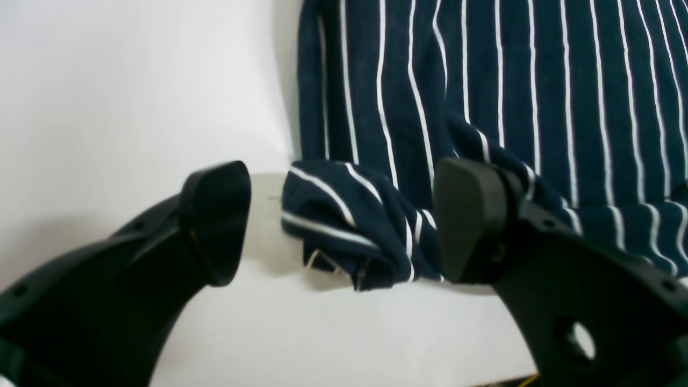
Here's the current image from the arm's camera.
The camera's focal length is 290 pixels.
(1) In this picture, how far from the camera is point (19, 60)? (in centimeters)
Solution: Approx. 23.7 centimeters
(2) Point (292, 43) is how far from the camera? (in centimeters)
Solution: Approx. 23.3 centimeters
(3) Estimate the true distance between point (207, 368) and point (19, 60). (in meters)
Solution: Approx. 0.296 meters
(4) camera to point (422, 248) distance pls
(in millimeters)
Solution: Approx. 204 millimeters
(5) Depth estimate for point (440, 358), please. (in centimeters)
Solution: Approx. 21.3 centimeters
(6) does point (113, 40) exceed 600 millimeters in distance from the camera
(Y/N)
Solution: N
